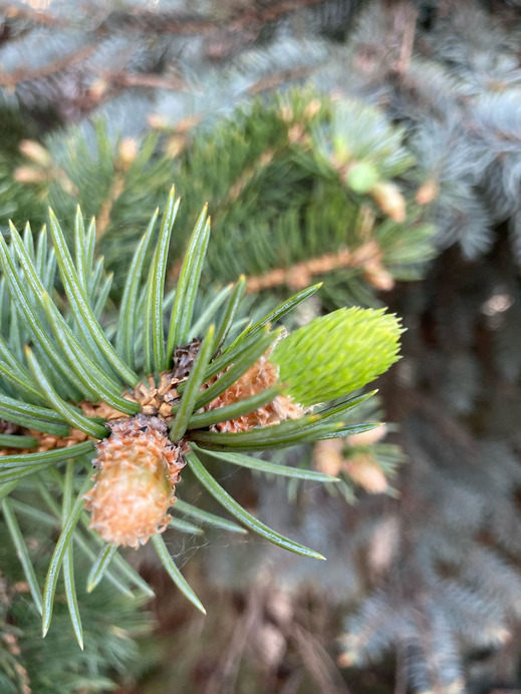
line length the blurry brown branch at (323,267) to point (208,105) (millimeters): 41
the new spring growth at (317,366) depth value (millimeters): 77
Euclidean the new spring growth at (317,366)–the brown bud scale at (134,480) (millimeters): 24
depth at the brown bud scale at (134,480) (millimeters): 74
camera depth of the blurry brown branch at (323,267) (millimeters): 131
point (208,105) distance from viewpoint (millimeters): 139
distance from camera to point (178,362) (millimeters): 86
depth reading for point (122,170) (millimeters): 115
